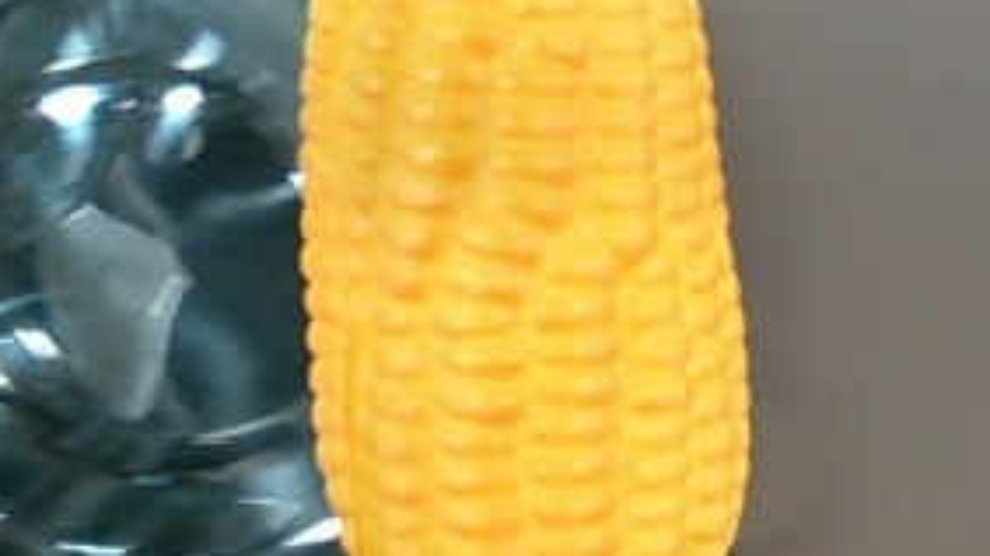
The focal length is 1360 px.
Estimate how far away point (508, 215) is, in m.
0.132
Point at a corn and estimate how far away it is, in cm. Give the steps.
Location: (515, 229)
Edge pixels: (305, 268), (728, 241)
Size in pixels = √((728 − 305)² + (268 − 241)²) = 424 px
Actual size ≈ 4.4 cm
Depth = focal length × actual size / size in pixels = 1360 × 4.4 / 424 = 14.1 cm
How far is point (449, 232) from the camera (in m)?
0.132
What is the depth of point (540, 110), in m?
0.132
